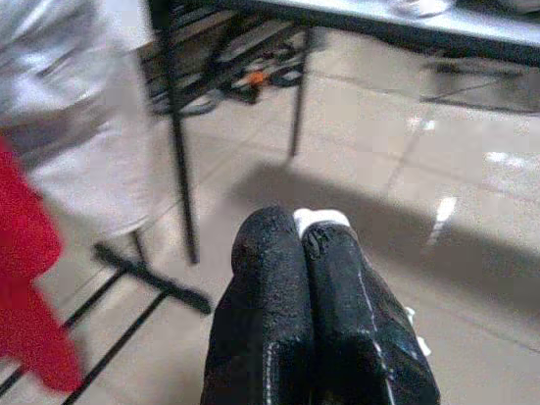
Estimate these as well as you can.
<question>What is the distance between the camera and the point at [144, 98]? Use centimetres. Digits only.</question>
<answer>59.4</answer>
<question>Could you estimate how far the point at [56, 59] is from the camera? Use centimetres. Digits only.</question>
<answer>48.4</answer>
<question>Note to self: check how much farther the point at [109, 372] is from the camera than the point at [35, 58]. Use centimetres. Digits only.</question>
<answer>37.8</answer>
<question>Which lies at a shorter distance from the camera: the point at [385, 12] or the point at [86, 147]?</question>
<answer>point at [385, 12]</answer>
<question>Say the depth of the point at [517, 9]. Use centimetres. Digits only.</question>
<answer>42.3</answer>
